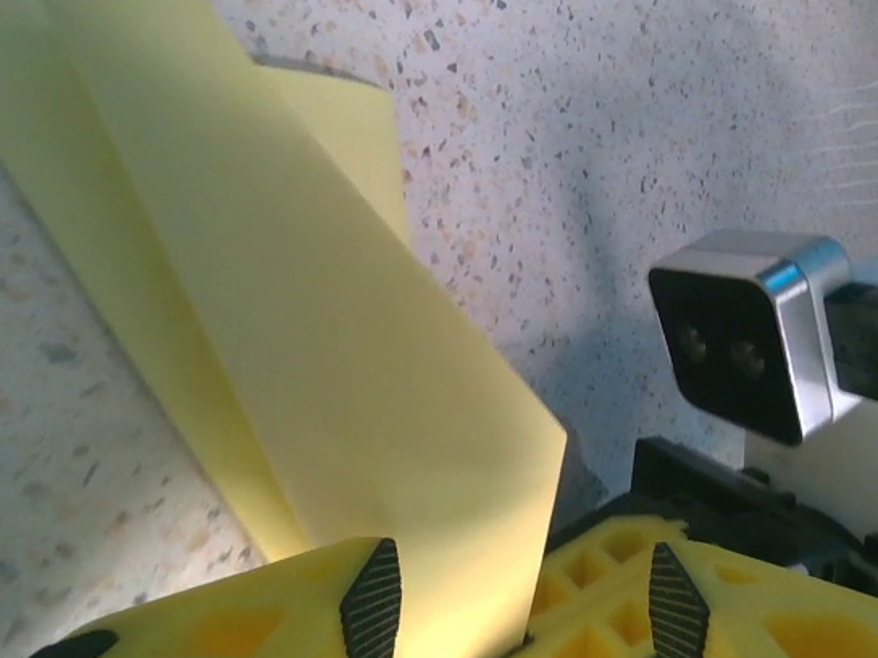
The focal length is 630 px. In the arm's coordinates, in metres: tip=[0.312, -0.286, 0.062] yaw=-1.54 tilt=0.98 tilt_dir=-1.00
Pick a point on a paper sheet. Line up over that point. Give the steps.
Paper sheet: pixel (199, 179)
Spot straight below the gripper: (391, 527)
Error right in the picture ≈ -0.027 m
Error up in the picture ≈ 0.059 m
Picture right, in the arm's axes = (cos(yaw), sin(yaw)) = (cos(-1.54), sin(-1.54)) = (0.031, -1.000)
Picture up, in the arm's axes = (-sin(yaw), cos(yaw)) = (1.000, 0.031)
Move = error right × picture right + error up × picture up = -0.027 × (0.031, -1.000) + 0.059 × (1.000, 0.031) = (0.058, 0.029) m
Goal = tip + move = (0.312, -0.286) + (0.058, 0.029) = (0.370, -0.257) m
Length of the move = √(0.058² + 0.029²) = 0.065 m
Lined up before the move (within 0.02 m)? 0.065 ≥ 0.02, so no
